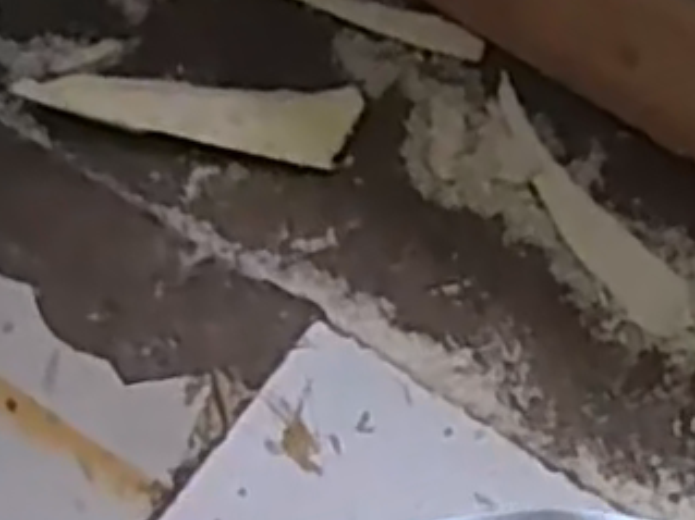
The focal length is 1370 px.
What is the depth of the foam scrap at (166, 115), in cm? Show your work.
Opposite edges: (14, 92), (363, 112)
Real size ≈ 21.4 cm
Apparent size = √((363 - 14)² + (112 - 92)²) = 350 px
Depth = focal length · real size / apparent size = 1370 · 21.4 / 350 = 83.8 cm
